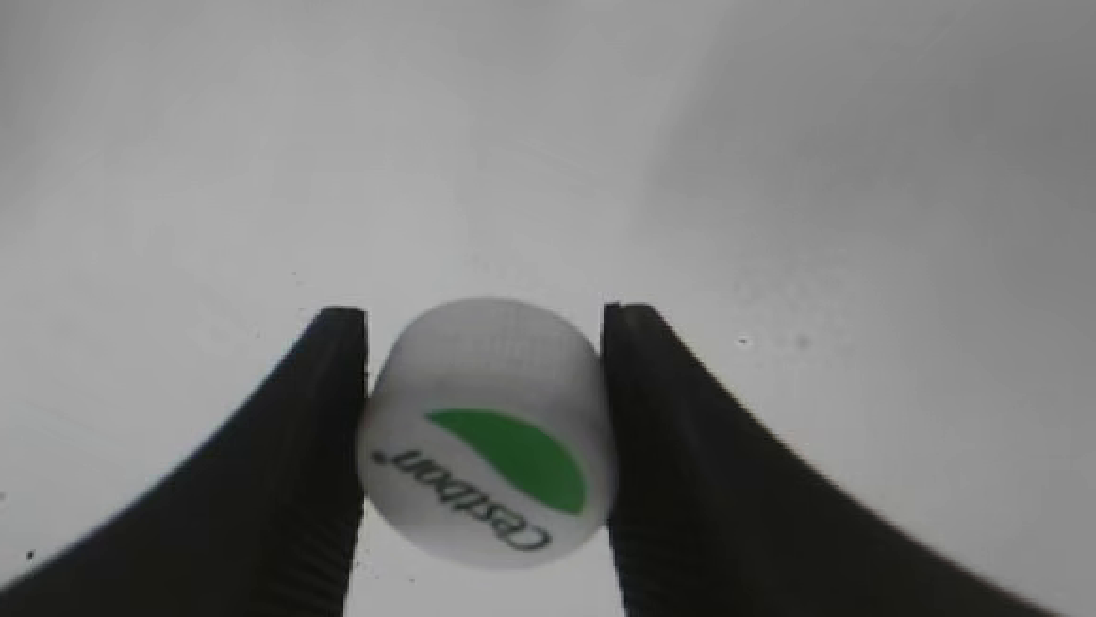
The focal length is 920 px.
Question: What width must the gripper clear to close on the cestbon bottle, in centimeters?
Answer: 2.7

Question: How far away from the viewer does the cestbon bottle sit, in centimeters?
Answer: 9.4

